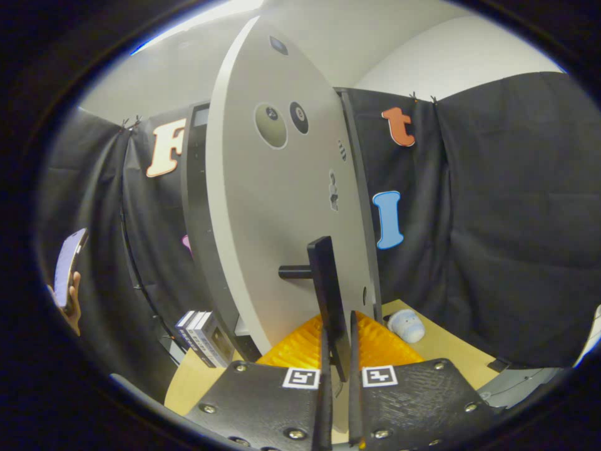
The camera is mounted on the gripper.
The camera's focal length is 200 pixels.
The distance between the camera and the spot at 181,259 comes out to 565 millimetres.
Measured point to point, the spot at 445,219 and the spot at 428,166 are 228 millimetres apart.
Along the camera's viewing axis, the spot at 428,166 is 585 millimetres out.
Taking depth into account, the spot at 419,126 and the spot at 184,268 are 979 millimetres apart.
